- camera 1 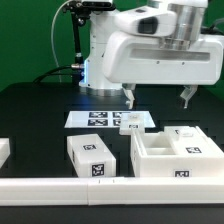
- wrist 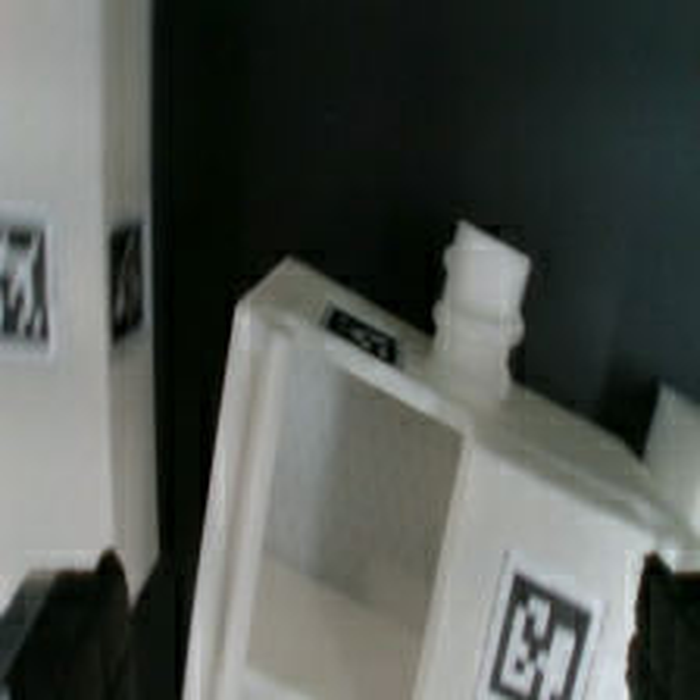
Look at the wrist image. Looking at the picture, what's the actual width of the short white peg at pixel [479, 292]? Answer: around 2.2 cm
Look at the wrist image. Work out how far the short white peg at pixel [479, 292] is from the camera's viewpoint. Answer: around 13.2 cm
